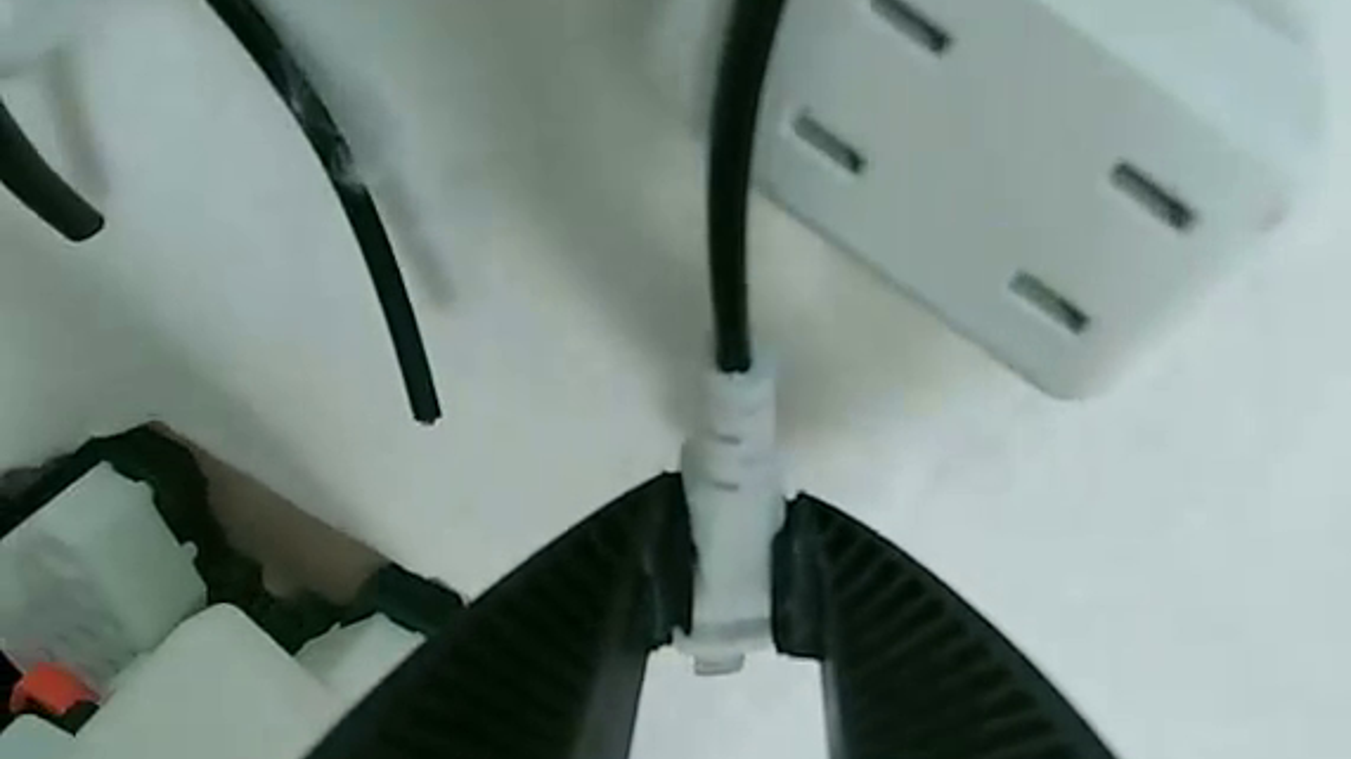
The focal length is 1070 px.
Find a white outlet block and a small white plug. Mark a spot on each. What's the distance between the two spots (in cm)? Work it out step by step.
White outlet block: pixel (1065, 169), depth ≈ 8.3 cm
Small white plug: pixel (732, 497), depth ≈ 12.5 cm
Offset across the image ≈ 4.0 cm
Depth offset = 12.5 − 8.3 = 4.2 cm
Total distance = √(offset across the image² + depth offset²) = √(4.0² + 4.2²) = 5.8 cm
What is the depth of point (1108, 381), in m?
0.09
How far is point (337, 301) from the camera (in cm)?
14.7
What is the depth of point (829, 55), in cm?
8.4
